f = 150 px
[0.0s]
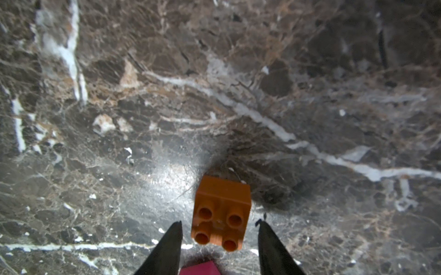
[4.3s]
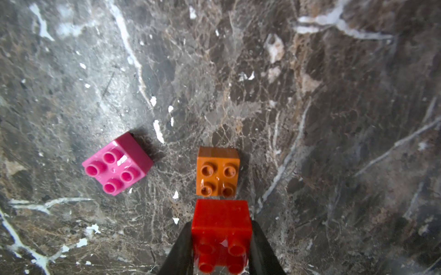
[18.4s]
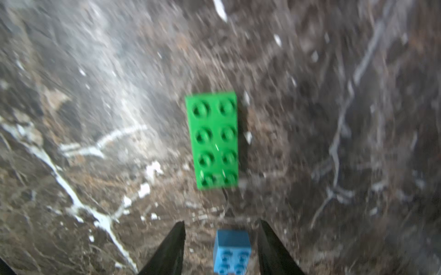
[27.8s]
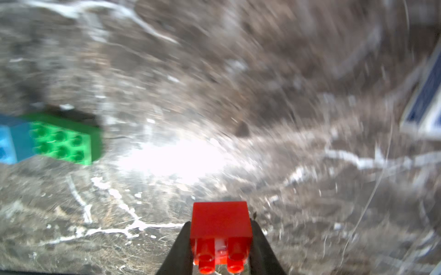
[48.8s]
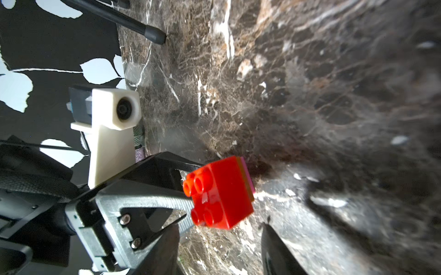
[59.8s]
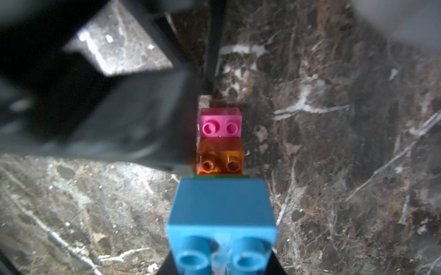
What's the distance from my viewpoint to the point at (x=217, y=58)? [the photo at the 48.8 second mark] That's 14.6 cm.
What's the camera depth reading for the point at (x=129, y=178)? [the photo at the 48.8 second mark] Approximately 14.6 cm.
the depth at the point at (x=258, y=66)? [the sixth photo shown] Estimated at 12.9 cm.
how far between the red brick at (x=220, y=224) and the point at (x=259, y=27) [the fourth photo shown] About 13.7 cm, straight-line.
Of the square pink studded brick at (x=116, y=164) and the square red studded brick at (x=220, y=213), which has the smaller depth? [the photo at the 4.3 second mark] The square red studded brick is nearer.
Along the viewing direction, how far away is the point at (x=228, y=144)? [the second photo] It's 13.0 cm away.
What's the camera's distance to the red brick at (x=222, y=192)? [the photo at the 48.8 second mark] 9.5 cm.
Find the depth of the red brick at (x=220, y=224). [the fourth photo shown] Looks like 8.1 cm.
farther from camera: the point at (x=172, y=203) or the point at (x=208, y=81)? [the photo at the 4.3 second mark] The point at (x=172, y=203) sits farther back.
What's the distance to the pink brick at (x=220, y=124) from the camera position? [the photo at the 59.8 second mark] 11.3 cm from the camera.
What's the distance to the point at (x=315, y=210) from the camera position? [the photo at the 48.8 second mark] It's roughly 9.8 cm from the lens.
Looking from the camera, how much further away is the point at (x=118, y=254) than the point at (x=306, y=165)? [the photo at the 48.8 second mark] 2.8 cm.
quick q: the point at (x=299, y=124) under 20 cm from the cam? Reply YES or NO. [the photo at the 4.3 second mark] YES.
